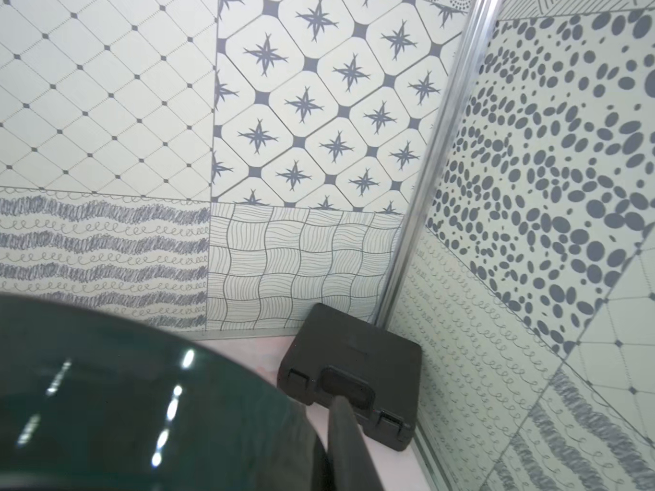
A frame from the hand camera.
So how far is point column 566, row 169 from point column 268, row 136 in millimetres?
about 409 millimeters
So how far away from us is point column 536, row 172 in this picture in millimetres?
about 433 millimeters
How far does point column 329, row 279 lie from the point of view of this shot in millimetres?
about 698 millimeters
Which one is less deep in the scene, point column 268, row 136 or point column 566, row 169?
point column 566, row 169
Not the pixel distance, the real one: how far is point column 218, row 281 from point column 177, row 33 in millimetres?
about 391 millimeters
